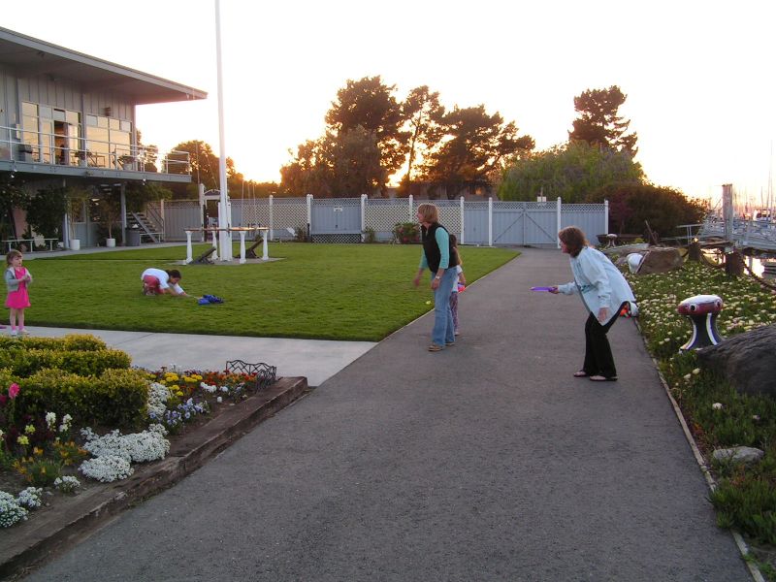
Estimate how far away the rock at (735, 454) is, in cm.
459.8
